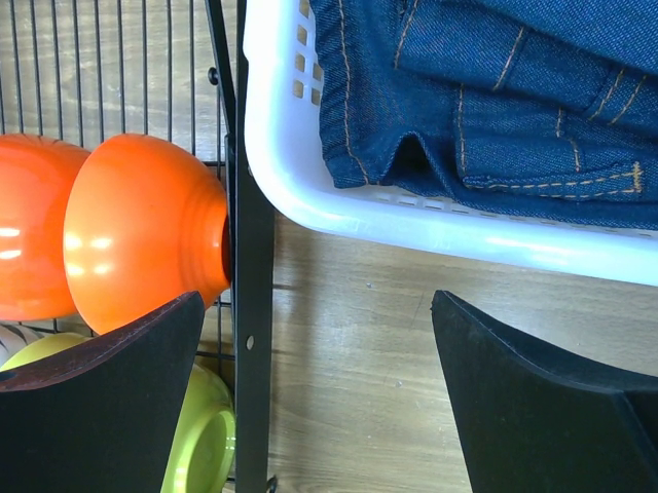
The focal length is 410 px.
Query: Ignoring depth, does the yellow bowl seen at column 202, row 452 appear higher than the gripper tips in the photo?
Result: No
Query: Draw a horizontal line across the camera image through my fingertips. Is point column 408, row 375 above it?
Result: No
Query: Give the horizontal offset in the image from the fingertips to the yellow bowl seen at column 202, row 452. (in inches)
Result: Left: 2.5 inches
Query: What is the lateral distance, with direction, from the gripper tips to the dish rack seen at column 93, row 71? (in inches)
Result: Left: 6.4 inches
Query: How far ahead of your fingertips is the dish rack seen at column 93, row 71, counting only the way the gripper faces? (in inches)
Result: Roughly 7.9 inches
